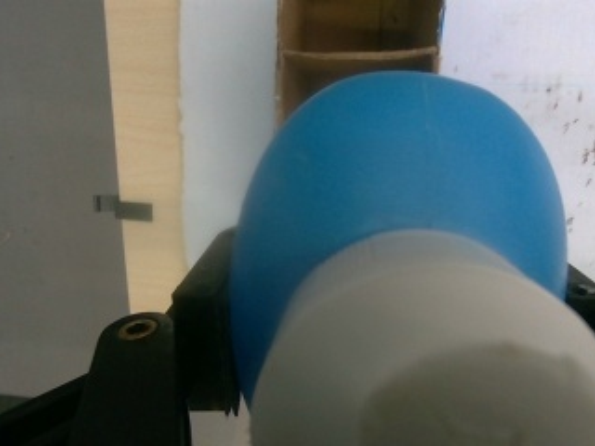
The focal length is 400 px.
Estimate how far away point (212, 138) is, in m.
0.421
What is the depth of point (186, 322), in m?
0.089
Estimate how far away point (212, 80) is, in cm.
40.8
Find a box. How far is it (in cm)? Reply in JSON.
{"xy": [344, 38], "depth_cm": 38.7}
